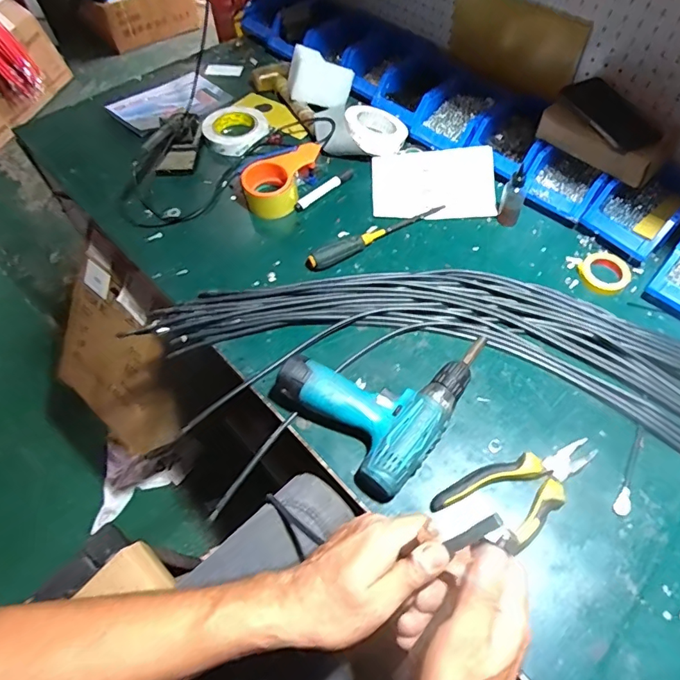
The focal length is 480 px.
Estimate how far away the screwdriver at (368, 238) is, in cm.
77.2
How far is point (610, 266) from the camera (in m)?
0.724
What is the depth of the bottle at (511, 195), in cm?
77.5
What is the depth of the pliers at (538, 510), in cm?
53.7
